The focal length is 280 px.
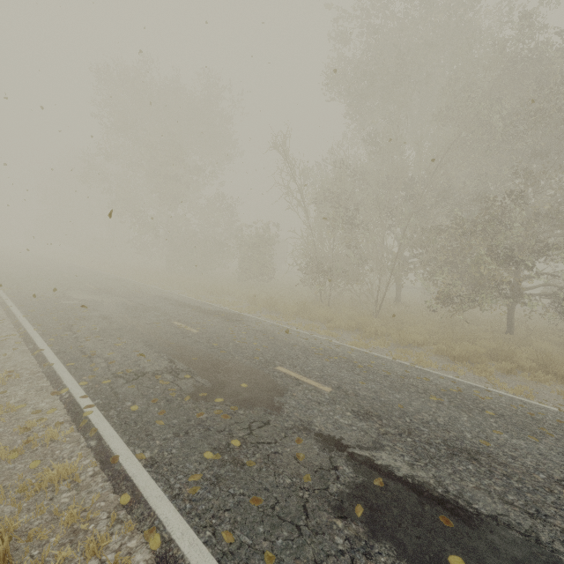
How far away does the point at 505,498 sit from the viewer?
3.48 m

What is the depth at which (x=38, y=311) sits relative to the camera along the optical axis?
400 inches

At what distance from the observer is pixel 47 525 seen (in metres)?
2.93

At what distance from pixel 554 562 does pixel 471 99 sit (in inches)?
551

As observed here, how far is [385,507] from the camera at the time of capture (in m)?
3.23

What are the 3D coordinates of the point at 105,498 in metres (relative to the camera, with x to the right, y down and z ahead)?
(-2.04, 2.49, 3.25)

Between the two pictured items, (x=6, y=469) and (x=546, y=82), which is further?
(x=546, y=82)

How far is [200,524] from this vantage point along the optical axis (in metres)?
2.91

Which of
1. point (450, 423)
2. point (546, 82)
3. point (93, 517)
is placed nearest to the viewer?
point (93, 517)

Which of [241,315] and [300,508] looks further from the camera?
[241,315]

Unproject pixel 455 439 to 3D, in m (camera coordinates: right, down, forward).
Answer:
(2.82, 2.56, 4.59)

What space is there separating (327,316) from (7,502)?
11.3 metres

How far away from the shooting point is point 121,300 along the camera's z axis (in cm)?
1274

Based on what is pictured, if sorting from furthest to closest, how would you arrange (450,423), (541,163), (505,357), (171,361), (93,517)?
1. (541,163)
2. (505,357)
3. (171,361)
4. (450,423)
5. (93,517)

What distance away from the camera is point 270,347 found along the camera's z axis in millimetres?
8281

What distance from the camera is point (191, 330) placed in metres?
9.18

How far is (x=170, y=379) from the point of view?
586 centimetres

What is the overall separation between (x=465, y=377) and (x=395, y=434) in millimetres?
4911

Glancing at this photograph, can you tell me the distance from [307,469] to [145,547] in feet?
6.34

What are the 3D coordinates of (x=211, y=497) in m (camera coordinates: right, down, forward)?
(-0.80, 2.47, 3.23)

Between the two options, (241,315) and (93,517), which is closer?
(93,517)

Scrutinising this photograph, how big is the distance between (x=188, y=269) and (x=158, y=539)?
95.7 feet
